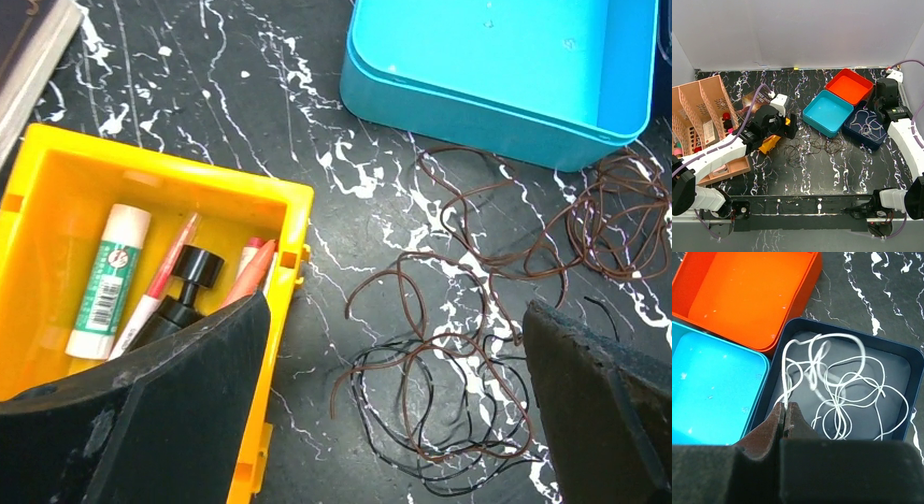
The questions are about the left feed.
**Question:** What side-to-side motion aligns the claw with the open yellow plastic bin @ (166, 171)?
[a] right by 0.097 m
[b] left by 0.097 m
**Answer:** b

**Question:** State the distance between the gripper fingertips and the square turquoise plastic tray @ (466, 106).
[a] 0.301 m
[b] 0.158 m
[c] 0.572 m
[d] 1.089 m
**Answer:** b

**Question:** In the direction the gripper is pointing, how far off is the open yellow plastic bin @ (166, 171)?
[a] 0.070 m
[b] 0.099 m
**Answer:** a

